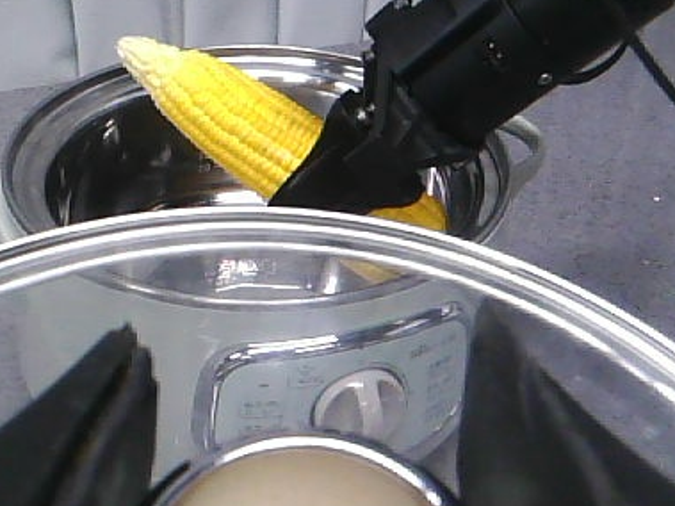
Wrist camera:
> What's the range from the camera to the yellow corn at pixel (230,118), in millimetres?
approximately 406 mm
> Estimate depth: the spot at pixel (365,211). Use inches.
approximately 15.1 in
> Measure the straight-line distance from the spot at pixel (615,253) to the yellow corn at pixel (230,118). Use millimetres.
approximately 306 mm
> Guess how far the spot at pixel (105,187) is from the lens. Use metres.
approximately 0.458 m
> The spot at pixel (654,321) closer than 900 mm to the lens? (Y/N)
Y
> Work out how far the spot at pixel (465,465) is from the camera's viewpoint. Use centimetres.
approximately 12.0 cm
